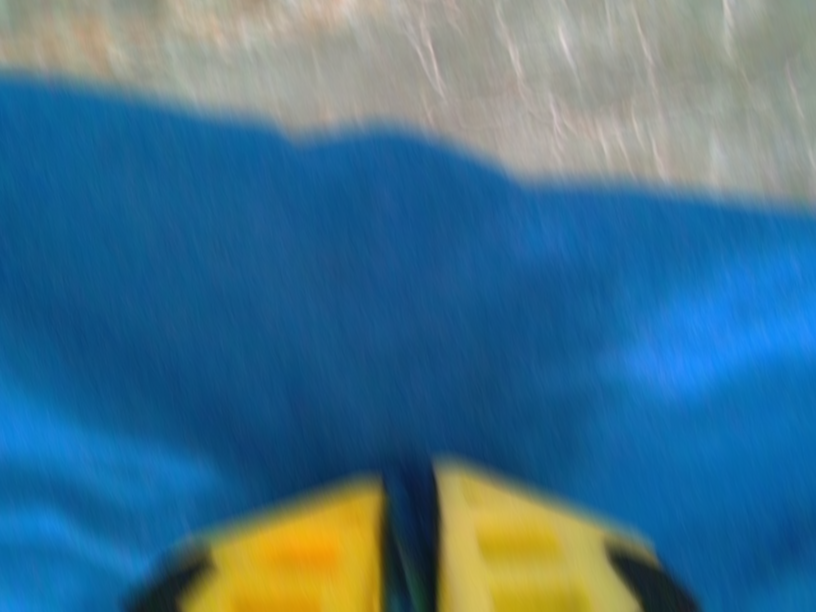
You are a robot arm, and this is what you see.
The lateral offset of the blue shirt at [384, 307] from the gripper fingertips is 0.5 cm left.
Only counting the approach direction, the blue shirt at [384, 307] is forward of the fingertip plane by 1.9 cm.
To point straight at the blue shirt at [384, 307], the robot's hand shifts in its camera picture up.
